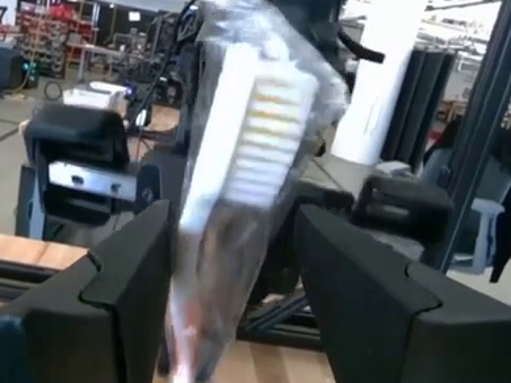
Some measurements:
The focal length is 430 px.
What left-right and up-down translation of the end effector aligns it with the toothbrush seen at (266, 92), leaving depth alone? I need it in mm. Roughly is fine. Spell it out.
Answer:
Right four millimetres; up thirty-eight millimetres
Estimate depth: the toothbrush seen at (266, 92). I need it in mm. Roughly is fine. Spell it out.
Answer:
Eighty-six millimetres
